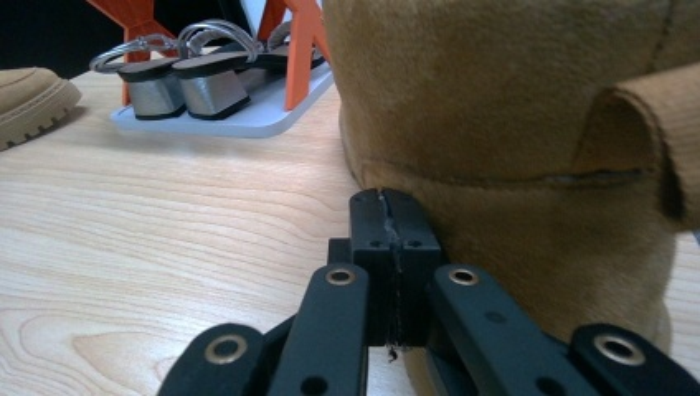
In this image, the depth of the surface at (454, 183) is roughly 8.3 centimetres.
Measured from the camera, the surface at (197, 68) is 32.8 centimetres away.
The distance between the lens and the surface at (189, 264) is 21.9 centimetres.
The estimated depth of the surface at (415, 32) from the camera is 8.4 centimetres.
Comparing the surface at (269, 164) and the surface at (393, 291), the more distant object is the surface at (269, 164).
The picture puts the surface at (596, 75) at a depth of 7.5 centimetres.
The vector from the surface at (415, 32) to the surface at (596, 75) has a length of 4.0 centimetres.
